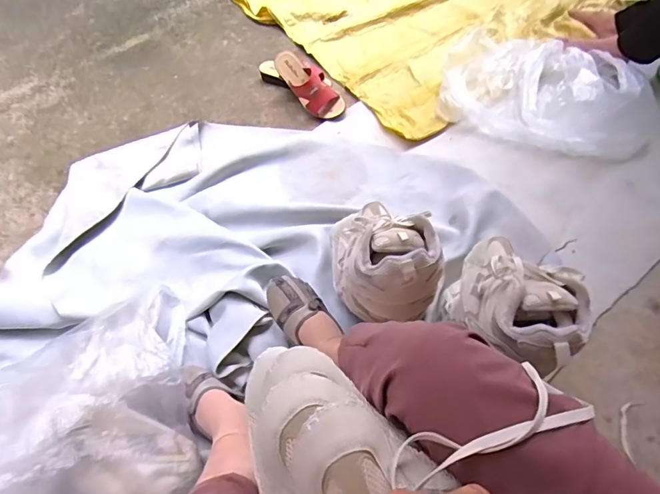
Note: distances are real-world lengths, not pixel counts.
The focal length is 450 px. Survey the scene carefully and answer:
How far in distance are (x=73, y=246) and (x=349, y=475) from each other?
873 mm

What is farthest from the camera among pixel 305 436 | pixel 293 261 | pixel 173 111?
pixel 173 111

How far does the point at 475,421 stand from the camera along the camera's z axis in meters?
0.315

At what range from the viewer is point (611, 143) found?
3.499 ft

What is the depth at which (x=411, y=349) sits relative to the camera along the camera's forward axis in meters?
0.365

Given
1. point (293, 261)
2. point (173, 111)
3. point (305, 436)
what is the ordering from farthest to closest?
point (173, 111) > point (293, 261) > point (305, 436)

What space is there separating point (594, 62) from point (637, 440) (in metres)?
0.982

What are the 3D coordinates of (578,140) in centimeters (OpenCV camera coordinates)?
(59.6, -25.5, 108.5)

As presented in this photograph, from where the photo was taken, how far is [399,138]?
3.708 feet

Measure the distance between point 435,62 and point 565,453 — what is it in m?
1.249

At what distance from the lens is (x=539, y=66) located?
3.902 feet

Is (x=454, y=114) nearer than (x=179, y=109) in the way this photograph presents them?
Yes

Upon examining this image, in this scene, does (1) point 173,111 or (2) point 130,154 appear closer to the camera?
(2) point 130,154

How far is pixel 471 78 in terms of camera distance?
1.210 metres

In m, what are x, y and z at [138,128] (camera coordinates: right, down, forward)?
(-0.524, -0.326, 1.236)

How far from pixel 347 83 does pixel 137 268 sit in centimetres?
78.3

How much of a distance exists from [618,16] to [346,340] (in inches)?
56.10

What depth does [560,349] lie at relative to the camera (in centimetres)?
52.2

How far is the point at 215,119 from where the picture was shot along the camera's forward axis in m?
1.227

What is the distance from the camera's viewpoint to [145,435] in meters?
0.618

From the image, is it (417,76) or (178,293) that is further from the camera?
(417,76)

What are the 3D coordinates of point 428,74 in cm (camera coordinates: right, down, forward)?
(28.6, -50.4, 131.5)

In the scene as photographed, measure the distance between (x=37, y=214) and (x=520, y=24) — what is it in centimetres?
150.5
